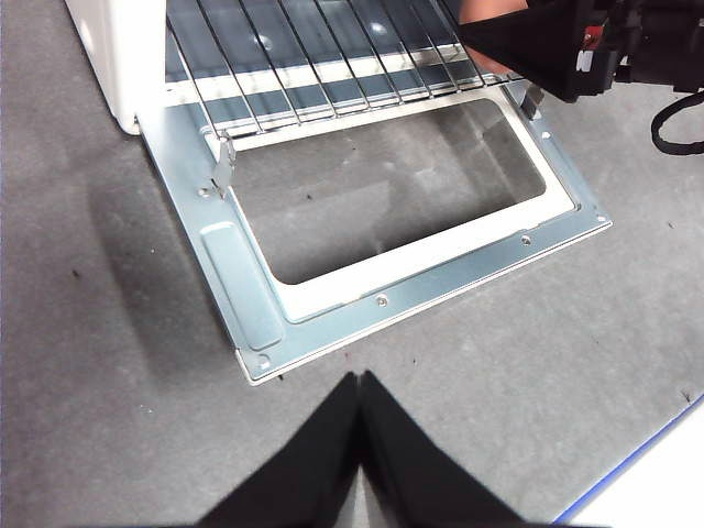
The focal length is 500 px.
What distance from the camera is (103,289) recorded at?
0.277m

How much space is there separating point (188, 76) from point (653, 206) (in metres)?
0.426

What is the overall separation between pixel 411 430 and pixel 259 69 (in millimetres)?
284

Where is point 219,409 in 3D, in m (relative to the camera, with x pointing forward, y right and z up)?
(0.274, -0.077, -0.080)

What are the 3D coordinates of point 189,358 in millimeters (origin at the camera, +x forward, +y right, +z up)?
(279, -95, -52)

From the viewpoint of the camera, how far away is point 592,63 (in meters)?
0.290

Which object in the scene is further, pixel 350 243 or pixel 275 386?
pixel 350 243

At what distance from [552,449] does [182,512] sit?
0.234 m

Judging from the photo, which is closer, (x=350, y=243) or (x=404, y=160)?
(x=350, y=243)

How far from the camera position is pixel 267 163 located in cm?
34.7

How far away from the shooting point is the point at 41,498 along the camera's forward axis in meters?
0.232

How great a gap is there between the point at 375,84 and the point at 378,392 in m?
0.300

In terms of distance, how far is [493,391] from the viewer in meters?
0.339

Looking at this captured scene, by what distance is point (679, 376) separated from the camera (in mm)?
402

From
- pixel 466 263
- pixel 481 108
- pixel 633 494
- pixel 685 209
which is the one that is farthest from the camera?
pixel 685 209

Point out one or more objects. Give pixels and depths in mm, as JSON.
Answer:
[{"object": "grey table", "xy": [98, 329], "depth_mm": 268}]

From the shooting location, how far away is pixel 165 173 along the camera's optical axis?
276 millimetres

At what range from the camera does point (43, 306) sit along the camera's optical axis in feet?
0.864
